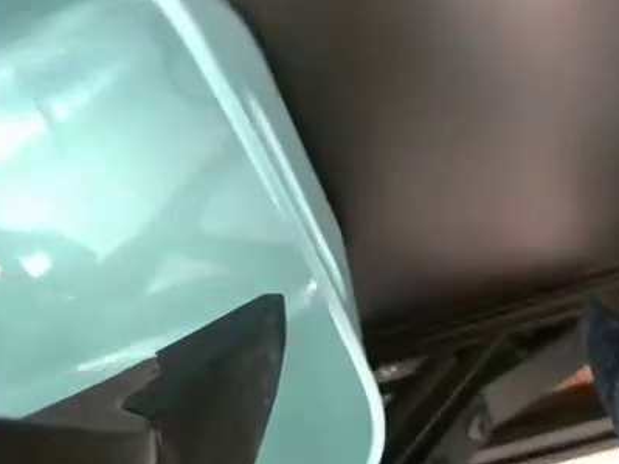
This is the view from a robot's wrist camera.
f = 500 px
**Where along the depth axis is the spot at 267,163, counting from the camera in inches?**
4.4

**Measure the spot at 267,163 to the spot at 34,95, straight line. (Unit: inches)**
4.0

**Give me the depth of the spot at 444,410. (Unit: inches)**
6.9

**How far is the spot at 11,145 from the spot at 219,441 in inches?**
5.7

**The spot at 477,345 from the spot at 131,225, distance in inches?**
5.3

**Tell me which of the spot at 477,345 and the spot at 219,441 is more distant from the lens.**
spot at 477,345

